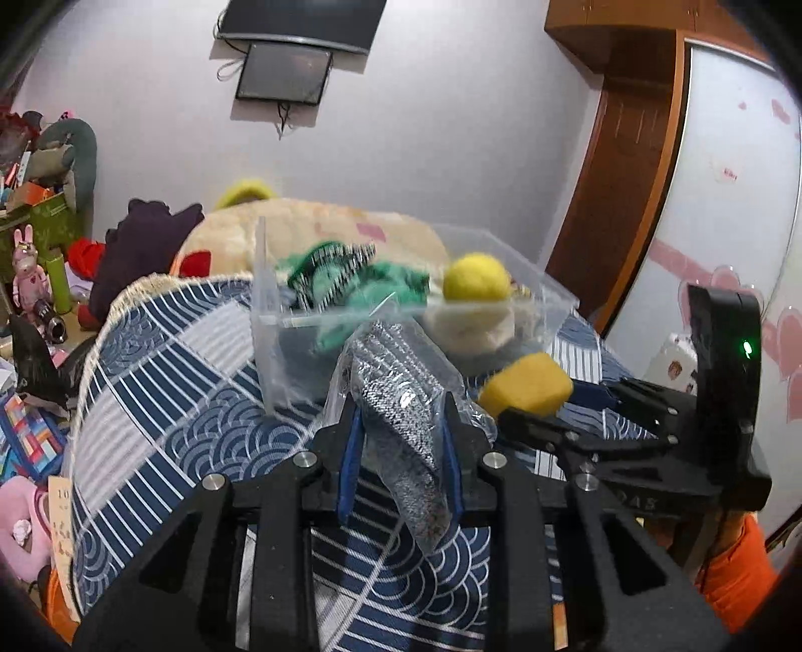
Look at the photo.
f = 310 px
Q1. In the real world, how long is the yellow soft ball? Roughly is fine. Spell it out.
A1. Two inches

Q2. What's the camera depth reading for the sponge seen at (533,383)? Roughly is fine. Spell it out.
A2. Seven inches

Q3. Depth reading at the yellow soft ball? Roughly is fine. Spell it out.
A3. Eight inches

